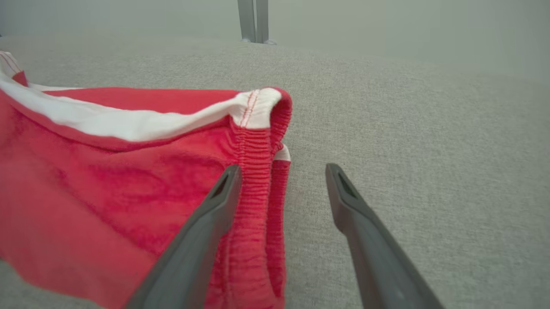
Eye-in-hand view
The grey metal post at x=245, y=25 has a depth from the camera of 567 mm.
